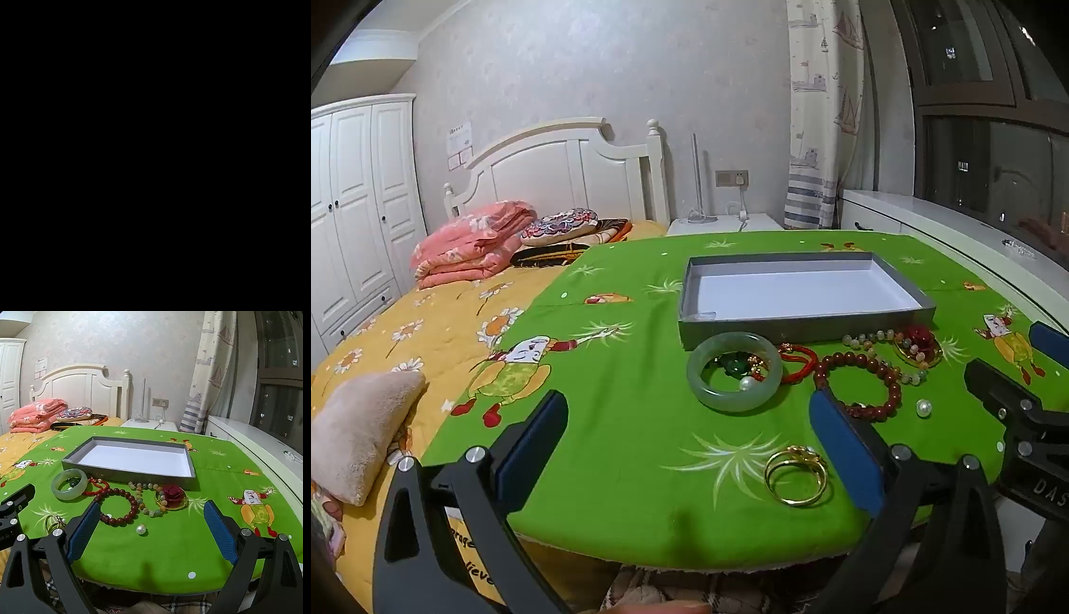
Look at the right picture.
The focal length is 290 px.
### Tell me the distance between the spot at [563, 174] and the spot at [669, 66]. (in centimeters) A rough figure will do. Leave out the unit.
83

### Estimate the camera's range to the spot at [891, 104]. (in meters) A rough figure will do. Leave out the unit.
0.75

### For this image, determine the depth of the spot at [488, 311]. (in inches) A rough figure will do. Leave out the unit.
31

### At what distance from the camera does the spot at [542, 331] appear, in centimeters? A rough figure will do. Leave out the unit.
34

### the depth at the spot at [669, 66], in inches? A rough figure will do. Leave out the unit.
44

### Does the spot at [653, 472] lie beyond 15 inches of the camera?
No

